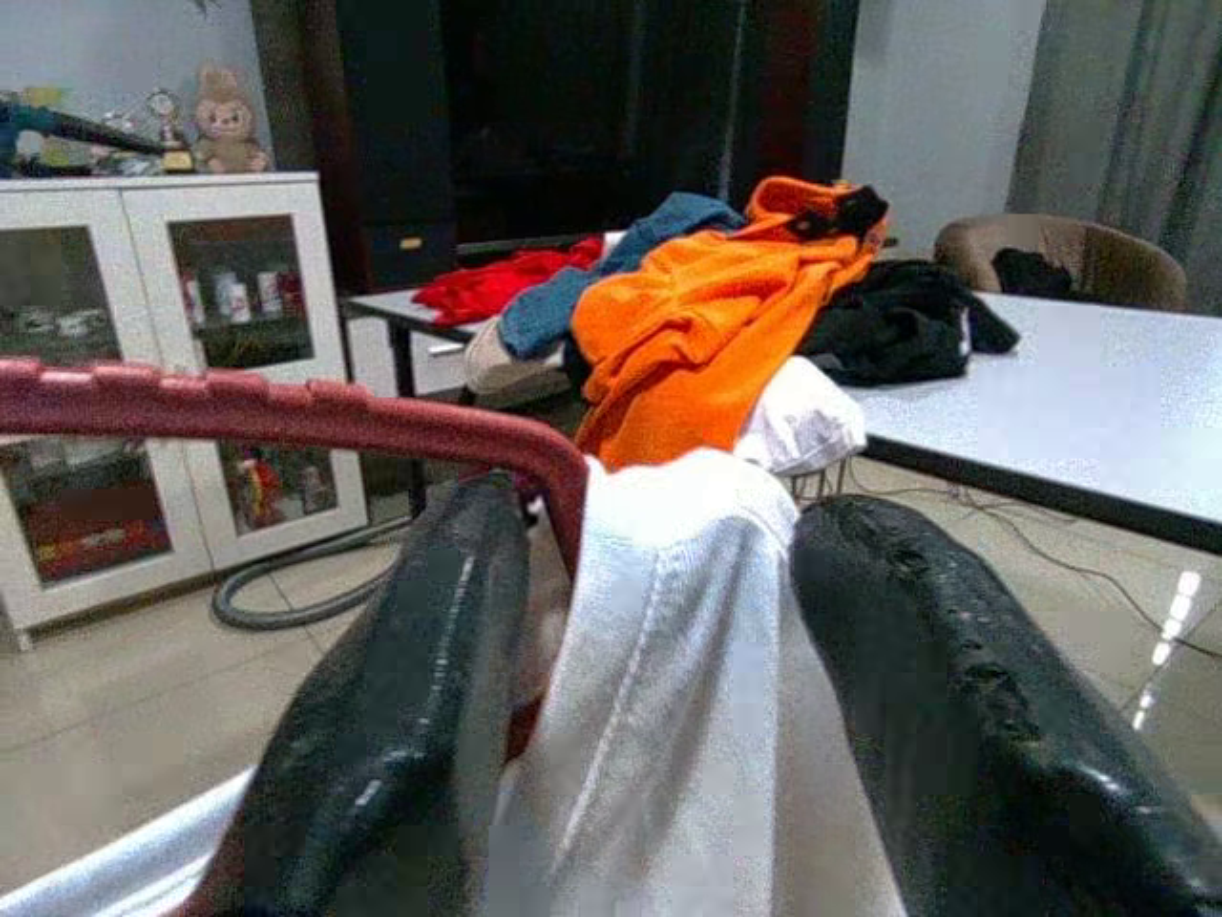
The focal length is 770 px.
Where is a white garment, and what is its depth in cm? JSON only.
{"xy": [642, 797], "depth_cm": 10.1}
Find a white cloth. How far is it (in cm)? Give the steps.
Position in the image: (804, 425)
Opposite edges: (759, 401), (856, 450)
Size in pixels = √((856 - 759)² + (450 - 401)²) = 109 px
Physical size ≈ 9.0 cm
Depth = focal length × physical size / size in pixels = 770 × 9.0 / 109 = 63.6 cm
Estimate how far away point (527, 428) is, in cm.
9.4
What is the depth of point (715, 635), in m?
0.10
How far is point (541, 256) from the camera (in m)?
1.13
